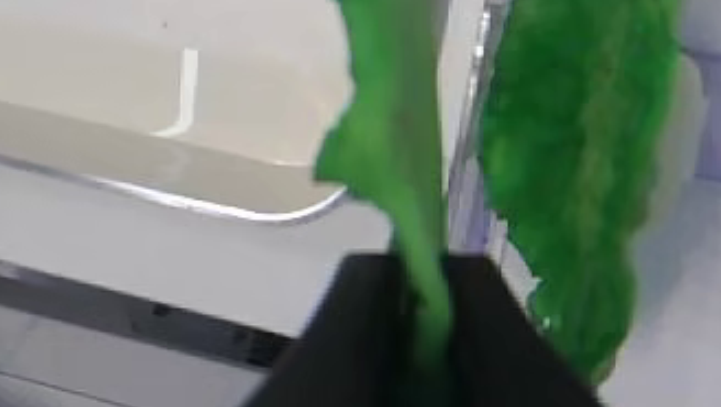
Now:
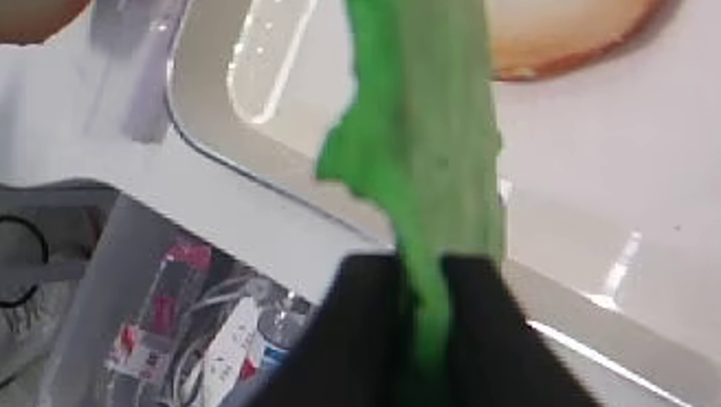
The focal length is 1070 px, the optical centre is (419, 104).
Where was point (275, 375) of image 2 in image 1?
on the gripper
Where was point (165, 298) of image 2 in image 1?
out of view
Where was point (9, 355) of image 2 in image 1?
out of view
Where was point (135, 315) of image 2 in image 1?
out of view
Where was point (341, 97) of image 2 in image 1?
out of view
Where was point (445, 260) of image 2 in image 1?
on the gripper
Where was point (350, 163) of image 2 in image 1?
moved
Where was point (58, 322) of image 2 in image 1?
out of view
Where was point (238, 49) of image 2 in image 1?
out of view
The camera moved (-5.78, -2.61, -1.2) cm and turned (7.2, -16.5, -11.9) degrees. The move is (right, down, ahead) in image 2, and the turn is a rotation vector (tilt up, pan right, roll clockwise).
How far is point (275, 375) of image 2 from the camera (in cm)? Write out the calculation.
Same point in image 1: it moves with the camera, so can't triangulate
Depth by eye: about 9.1 cm
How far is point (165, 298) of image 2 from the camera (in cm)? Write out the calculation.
Same point in image 1: out of view, so can't triangulate
Depth by eye: about 123.8 cm
